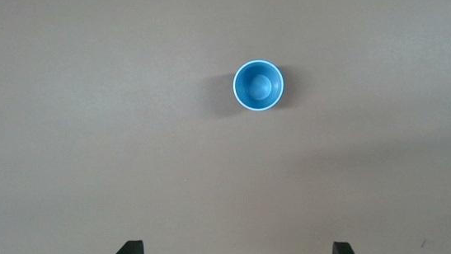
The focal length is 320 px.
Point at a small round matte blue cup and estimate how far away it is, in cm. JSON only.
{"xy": [258, 81], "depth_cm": 59.0}
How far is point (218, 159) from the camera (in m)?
0.617
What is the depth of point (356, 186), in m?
0.627
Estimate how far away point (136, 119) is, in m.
0.604
